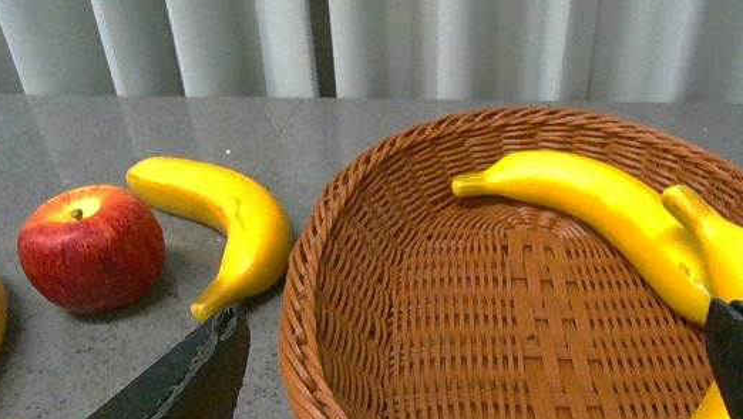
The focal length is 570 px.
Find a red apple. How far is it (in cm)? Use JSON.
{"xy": [91, 247], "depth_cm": 30.1}
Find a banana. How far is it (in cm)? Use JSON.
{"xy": [205, 193], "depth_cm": 38.7}
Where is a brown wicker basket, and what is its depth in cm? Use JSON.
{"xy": [487, 368], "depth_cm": 28.0}
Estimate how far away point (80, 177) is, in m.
0.480
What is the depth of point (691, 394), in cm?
26.7
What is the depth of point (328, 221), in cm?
29.8
